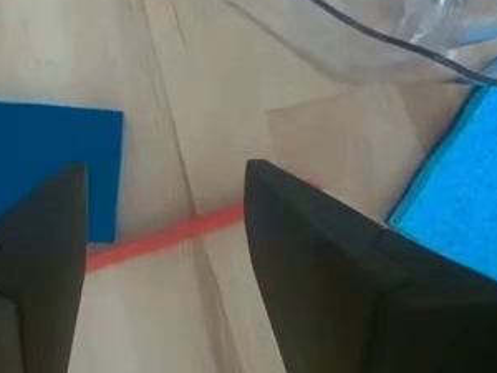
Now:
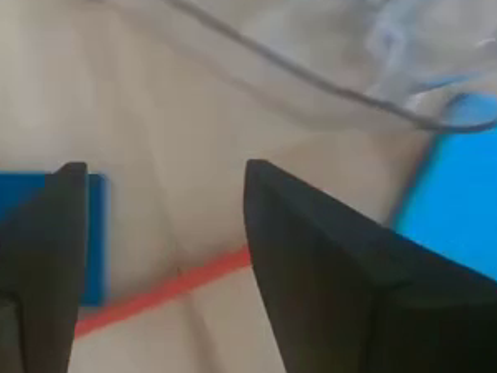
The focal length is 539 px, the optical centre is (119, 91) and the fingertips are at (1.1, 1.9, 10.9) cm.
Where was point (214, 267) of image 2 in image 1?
[227, 213]
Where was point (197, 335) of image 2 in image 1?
[205, 281]
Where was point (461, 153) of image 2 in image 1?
[496, 112]
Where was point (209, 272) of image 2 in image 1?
[221, 217]
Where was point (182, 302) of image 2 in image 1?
[193, 245]
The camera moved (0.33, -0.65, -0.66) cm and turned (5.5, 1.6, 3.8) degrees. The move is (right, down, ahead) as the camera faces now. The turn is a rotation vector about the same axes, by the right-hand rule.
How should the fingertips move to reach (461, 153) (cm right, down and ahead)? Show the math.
Same point in image 1: (496, 112)
Lens distortion: small, but the point shifts too little to triangulate reliably
Estimated depth: about 26.7 cm
Right of the camera: about 17.1 cm
Down from the camera: about 3.1 cm
Offset = (right, down, depth) - fingertips = (17.1, 3.1, 26.7) - (1.1, 1.9, 10.9) = (16.0, 1.2, 15.8) cm
Is that point where the fingertips would close? no
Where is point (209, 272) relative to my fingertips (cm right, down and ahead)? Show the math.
Same point in image 1: (221, 217)
Lens distortion: small
With the camera's turn undone = (221, 217) rotated by (-5.5, -1.6, -3.8) degrees = (218, 265)
Shift in x = 218 - 209 = 9 px, too small to triangulate
Estimated depth: about 26.3 cm
Right of the camera = (x - centre x) * depth / focal length = (209 - 119) * 26.3 / 539 = 4.4 cm
Down from the camera = (y - centre y) * depth / focal length = (272 - 91) * 26.3 / 539 = 8.8 cm
Offset = (right, down, depth) - fingertips = (4.4, 8.8, 26.3) - (1.1, 1.9, 10.9) = (3.3, 6.9, 15.4) cm
Is that point where the fingertips would close? no
